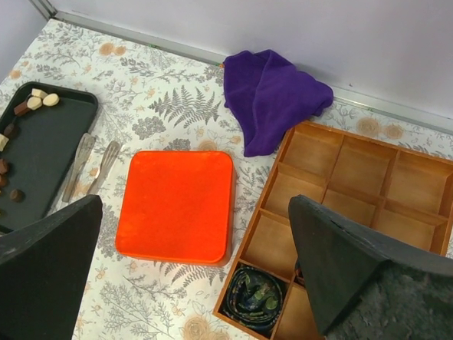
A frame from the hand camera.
1. How far away from the fingertips is the orange box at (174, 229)?
39.4 centimeters
